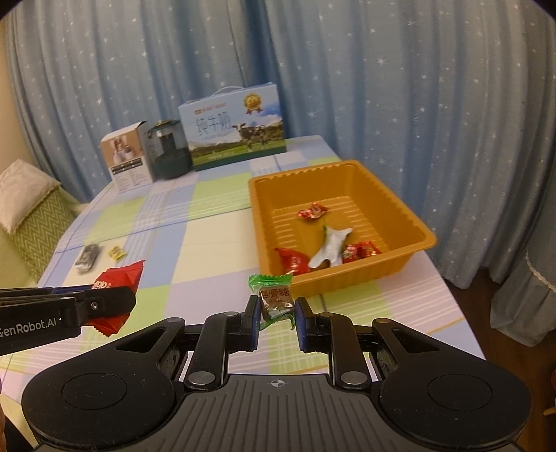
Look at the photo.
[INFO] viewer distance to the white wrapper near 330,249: 358 millimeters
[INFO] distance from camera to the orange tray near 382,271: 318 millimeters
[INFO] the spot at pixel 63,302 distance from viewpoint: 85 millimeters
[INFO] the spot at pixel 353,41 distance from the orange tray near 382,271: 766 millimeters
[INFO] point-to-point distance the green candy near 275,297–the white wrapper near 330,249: 223 millimeters
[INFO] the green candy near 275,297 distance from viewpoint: 149 millimeters
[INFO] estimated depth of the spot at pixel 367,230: 417 millimeters
